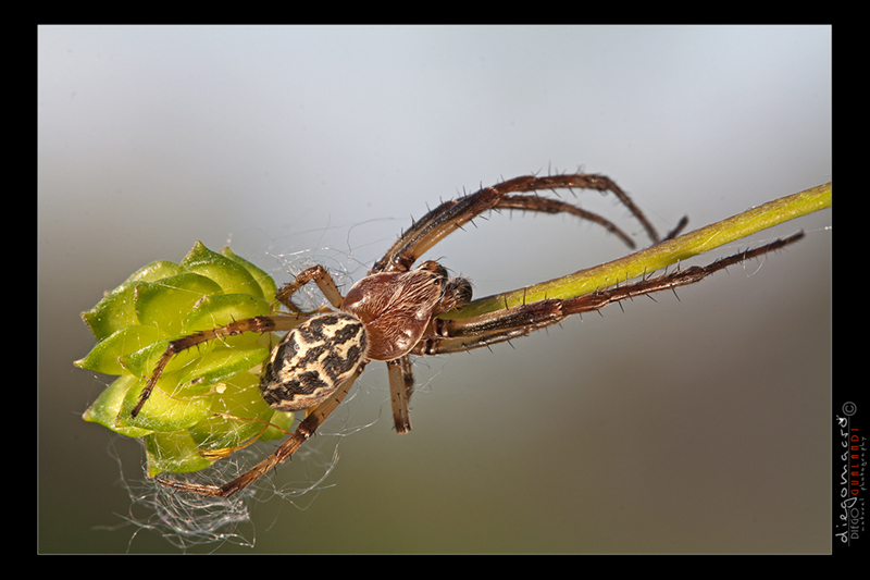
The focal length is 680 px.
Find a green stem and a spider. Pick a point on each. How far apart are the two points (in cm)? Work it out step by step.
Green stem: at (657, 255), depth: about 2.0 cm
Spider: at (409, 315), depth: about 2.5 cm
Difference in the image plane: about 0.8 cm
Depth difference = 2.5 - 2.0 = 0.5 cm
Total distance = sqrt(difference in the image plane^2 + depth difference^2) = sqrt(0.8^2 + 0.5^2) = 0.9 cm
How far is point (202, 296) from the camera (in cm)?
1.9
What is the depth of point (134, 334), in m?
0.019
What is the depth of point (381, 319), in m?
0.025
